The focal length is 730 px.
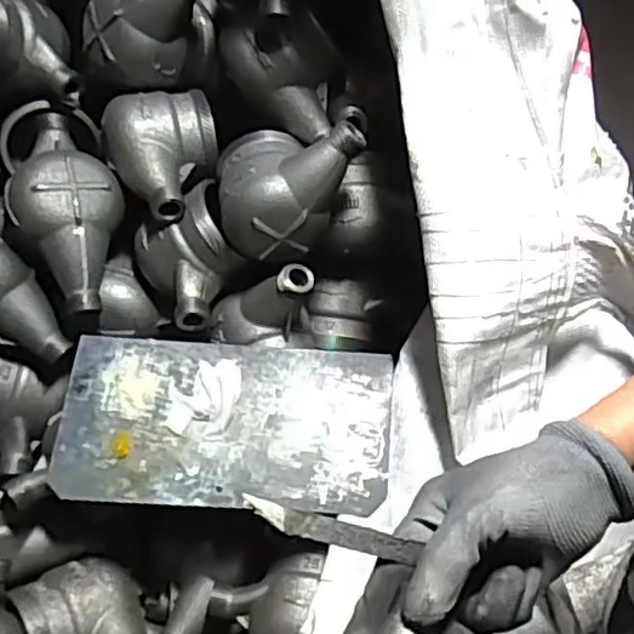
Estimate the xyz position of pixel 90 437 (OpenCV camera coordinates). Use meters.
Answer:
(-0.161, 0.085, 0.556)

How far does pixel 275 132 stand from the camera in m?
0.570

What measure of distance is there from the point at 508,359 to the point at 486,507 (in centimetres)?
19.9

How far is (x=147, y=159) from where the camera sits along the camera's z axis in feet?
1.866

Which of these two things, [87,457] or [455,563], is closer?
[455,563]

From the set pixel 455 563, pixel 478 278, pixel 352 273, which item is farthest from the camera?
pixel 352 273

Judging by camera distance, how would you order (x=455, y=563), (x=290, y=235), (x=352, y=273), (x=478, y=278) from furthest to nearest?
(x=352, y=273)
(x=290, y=235)
(x=478, y=278)
(x=455, y=563)

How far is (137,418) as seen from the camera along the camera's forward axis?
0.562m

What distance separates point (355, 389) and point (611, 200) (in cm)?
27.7

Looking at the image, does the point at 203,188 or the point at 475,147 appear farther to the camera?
the point at 203,188

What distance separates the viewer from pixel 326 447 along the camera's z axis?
548 mm

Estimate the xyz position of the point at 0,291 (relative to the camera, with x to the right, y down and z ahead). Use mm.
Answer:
(-226, -20, 558)

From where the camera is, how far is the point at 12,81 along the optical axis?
59.8 centimetres

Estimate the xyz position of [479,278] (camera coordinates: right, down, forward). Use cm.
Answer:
(11.1, -2.7, 48.4)

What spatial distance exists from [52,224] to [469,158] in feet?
1.008

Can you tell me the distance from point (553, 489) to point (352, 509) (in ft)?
0.703

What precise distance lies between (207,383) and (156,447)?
0.057 metres

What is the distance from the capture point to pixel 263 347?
578 mm

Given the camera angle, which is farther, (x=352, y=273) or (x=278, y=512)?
(x=352, y=273)

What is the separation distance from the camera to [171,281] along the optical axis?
59.0cm

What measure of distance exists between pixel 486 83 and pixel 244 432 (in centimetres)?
30.7

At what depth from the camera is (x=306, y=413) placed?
55.7cm

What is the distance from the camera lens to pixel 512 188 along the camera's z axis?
486mm
